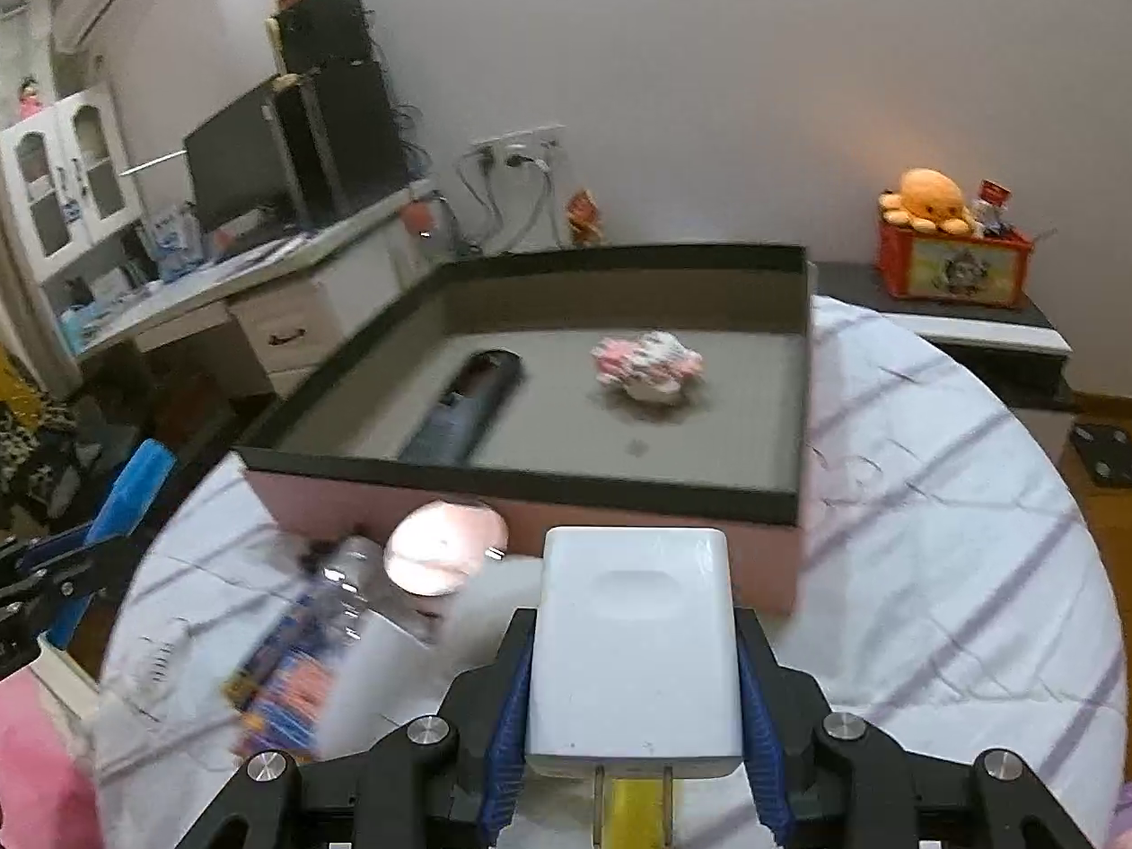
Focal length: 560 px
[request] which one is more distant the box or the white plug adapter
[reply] box
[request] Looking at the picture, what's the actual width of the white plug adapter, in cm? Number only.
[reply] 3.8
